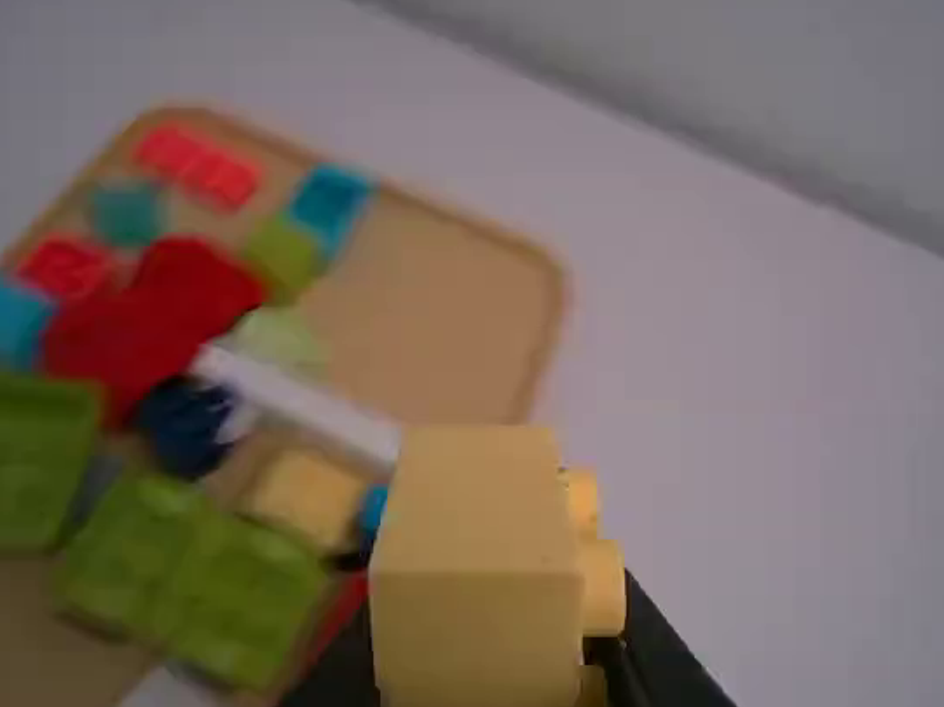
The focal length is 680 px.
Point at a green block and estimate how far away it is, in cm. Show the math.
Position in the image: (9, 439)
Edge pixels: (13, 376), (13, 549)
Apparent size = 549 - 376 = 173 px
Actual size ≈ 6.6 cm
Depth = focal length × actual size / apparent size = 680 × 6.6 / 173 = 25.9 cm
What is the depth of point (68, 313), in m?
0.301
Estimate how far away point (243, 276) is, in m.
0.329
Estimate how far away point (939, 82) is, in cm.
42.2
